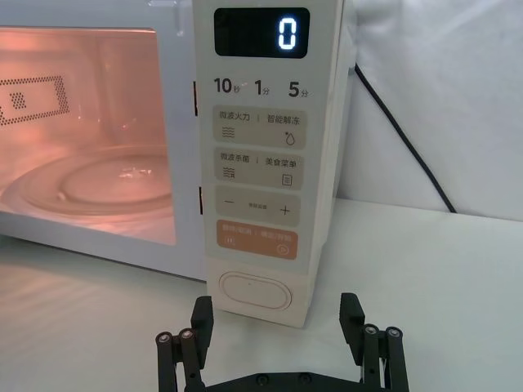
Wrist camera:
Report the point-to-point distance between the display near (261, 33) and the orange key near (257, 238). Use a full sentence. From the display to the orange key it is 12.8 cm.
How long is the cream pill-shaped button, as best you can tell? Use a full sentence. End to end, the cream pill-shaped button spans about 5.7 cm.
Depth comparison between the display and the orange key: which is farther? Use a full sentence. In this photo, of the display and the orange key, the more distant one is the orange key.
